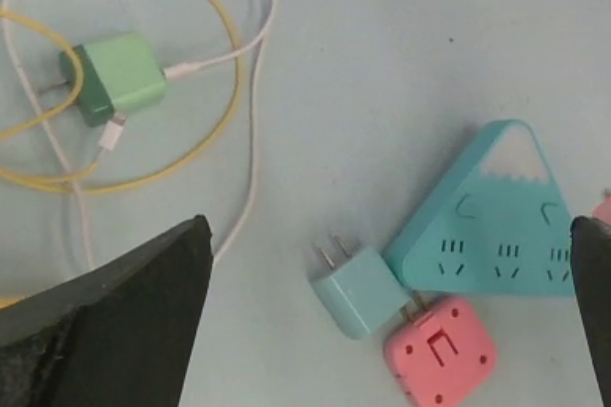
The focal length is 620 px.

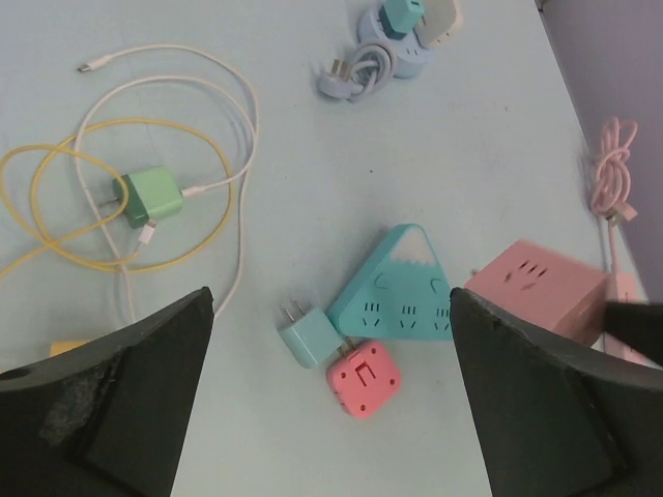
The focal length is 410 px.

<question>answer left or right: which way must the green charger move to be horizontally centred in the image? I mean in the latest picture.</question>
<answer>right</answer>
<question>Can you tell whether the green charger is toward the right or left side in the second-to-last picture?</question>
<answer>left</answer>
